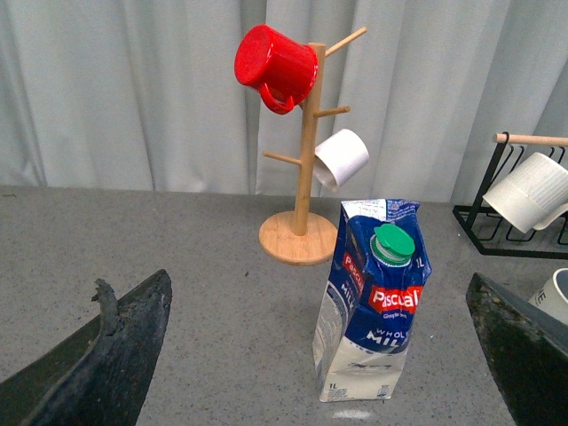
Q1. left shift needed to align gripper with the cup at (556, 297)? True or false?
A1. false

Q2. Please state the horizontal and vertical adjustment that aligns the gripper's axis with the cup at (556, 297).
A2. The gripper should go 28.4 centimeters right and 19.6 centimeters down.

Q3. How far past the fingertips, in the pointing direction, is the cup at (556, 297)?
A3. Something like 20.6 centimeters.

